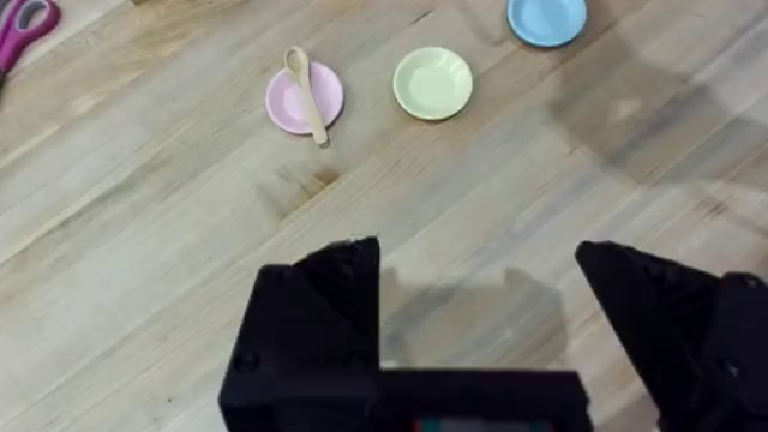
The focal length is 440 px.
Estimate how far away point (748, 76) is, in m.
0.434
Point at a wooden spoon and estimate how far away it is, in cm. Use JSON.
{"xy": [297, 59], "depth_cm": 46.3}
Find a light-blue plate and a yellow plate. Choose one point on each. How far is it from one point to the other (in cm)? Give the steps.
Light-blue plate: at (547, 22), depth ≈ 45.3 cm
Yellow plate: at (433, 73), depth ≈ 44.8 cm
Difference across the image ≈ 13.1 cm
Depth difference = 45.3 - 44.8 = 0.5 cm
Straight-line distance = √(difference across the image² + depth difference²) = √(13.1² + 0.5²) = 13.1 cm
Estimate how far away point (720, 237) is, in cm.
40.3
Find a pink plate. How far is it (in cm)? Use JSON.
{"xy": [283, 94], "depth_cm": 45.1}
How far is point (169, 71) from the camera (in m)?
0.468
